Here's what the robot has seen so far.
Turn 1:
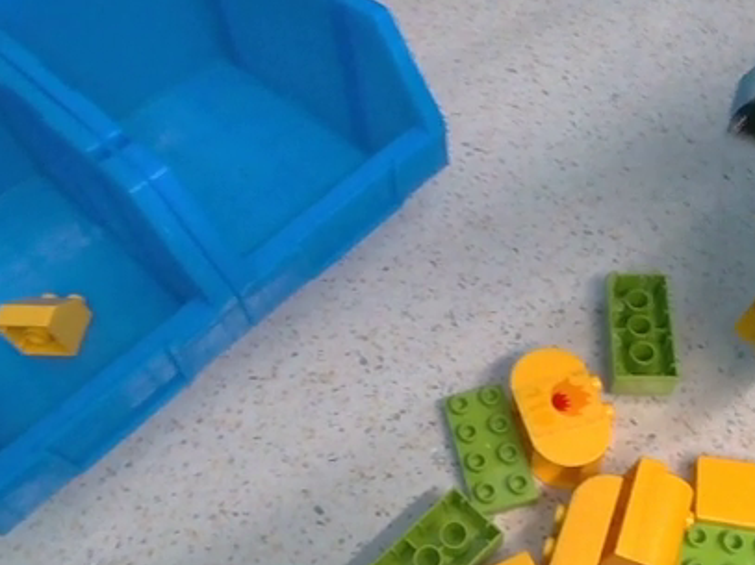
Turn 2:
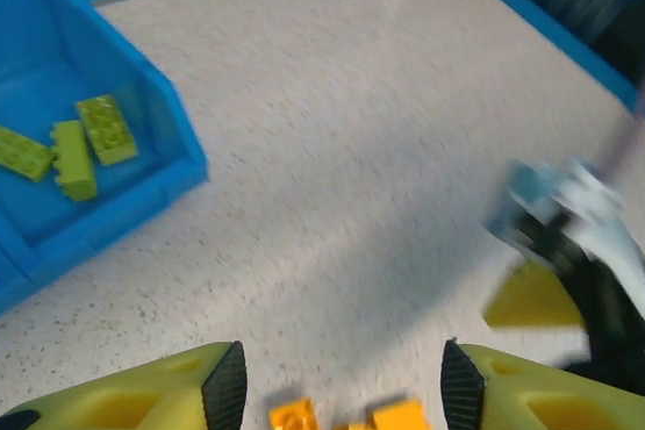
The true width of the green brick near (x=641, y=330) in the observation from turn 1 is 0.03 meters.
